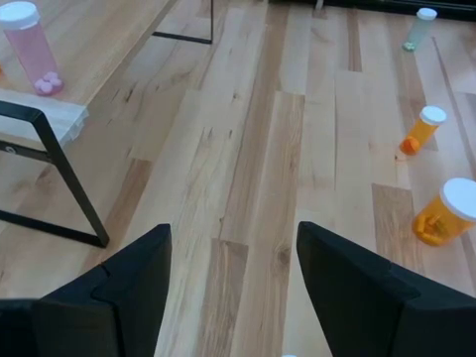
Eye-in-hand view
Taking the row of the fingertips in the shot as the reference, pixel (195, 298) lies below it.
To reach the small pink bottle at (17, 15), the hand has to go left.
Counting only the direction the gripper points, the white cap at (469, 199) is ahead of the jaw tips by 177 millimeters.
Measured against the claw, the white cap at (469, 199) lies right.
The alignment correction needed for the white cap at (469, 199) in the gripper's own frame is 236 millimeters to the right and 61 millimeters down.
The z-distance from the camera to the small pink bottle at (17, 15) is 207 millimeters.
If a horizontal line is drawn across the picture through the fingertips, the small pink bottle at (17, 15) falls above it.
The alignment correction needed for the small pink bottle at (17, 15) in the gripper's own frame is 132 millimeters to the left and 87 millimeters up.
